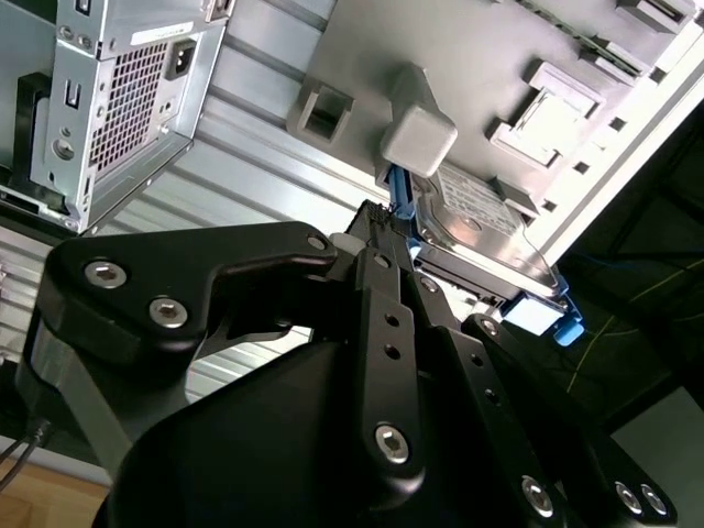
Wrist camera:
Is pixel (19,48) further away from the camera than the disk @ (485,232)? (yes/no)
No.

What's the 3D distance pixel (162,418) to the disk @ (485,232)?
Around 22.4 centimeters.

Pixel (541,157) or pixel (94,365), farther from camera?
Pixel (541,157).

how far away is pixel (94,365) from pixel (490,207)
Around 27.3 centimeters.

From where the camera sits, does pixel (490,207) lie nearer than pixel (496,422)? (yes/no)
No.

What distance separates pixel (541,157) from pixel (496,422)?
Around 30.4 centimeters.

